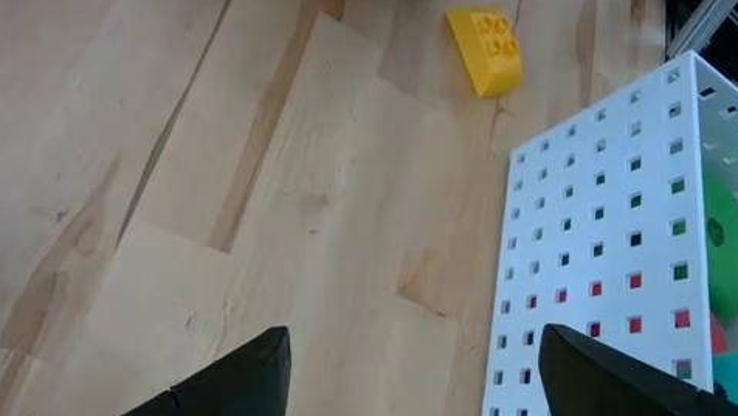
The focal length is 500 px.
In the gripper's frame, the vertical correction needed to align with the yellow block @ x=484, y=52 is 0.07 meters up.
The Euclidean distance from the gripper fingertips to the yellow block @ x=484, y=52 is 0.27 meters.
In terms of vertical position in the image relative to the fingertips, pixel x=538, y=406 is further down.
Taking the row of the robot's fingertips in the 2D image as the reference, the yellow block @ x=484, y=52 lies above it.
